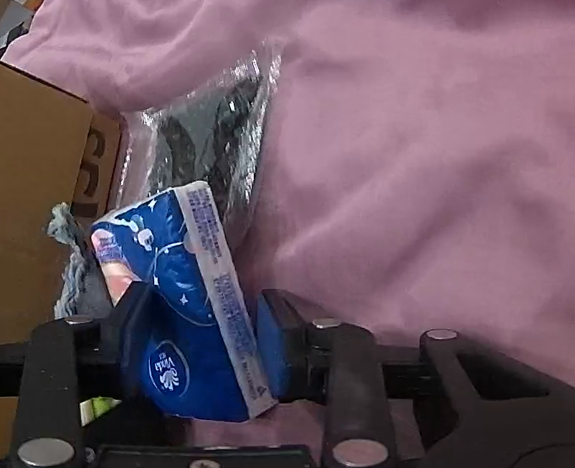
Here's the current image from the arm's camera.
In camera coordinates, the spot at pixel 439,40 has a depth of 144 mm.
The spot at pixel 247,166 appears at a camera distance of 186 mm.
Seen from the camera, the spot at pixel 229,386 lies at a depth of 132 mm.
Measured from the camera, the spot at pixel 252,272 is 171 mm away.
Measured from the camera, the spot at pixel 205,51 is 211 mm away.
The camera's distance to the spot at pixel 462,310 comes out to 123 mm.
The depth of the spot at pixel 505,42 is 128 mm.
